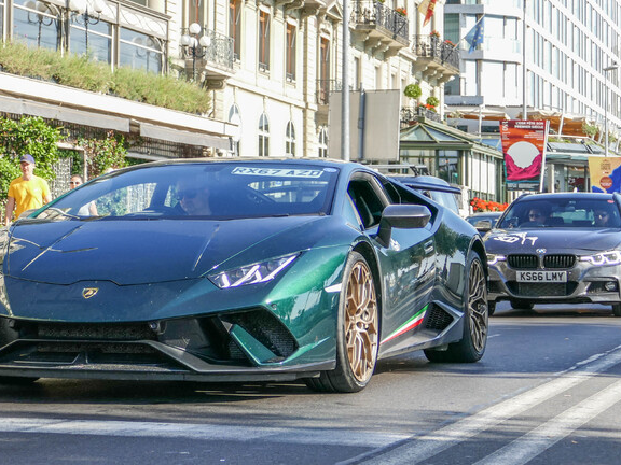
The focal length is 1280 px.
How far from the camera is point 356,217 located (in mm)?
7215

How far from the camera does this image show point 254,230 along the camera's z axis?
6.39 metres

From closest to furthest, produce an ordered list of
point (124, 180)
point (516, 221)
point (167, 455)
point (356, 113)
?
point (167, 455) → point (124, 180) → point (516, 221) → point (356, 113)

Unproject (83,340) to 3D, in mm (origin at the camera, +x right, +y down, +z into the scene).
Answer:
(-1054, 503, 5942)

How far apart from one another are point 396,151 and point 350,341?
1838cm

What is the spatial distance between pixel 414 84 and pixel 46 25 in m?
26.0

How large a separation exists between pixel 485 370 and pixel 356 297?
1889 millimetres

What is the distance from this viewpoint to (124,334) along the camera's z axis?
5.91 m

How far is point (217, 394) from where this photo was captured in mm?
6653

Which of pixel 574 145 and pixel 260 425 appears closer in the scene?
pixel 260 425

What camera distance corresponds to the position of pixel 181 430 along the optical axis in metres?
5.42

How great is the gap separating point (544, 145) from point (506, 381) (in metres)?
36.1

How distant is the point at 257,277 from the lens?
6028mm

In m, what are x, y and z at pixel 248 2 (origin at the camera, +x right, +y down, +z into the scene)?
(-1.84, -6.82, 37.91)

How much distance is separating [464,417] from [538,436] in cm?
65

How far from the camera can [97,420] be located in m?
5.70

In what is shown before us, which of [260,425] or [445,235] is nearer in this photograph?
[260,425]

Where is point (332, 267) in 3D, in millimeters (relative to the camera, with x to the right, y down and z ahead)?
(110, 175, 6391)

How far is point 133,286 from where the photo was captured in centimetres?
596

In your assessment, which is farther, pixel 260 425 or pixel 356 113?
pixel 356 113

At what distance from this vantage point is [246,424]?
5.64m

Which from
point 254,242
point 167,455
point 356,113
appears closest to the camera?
point 167,455

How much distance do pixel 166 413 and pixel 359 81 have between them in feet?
142
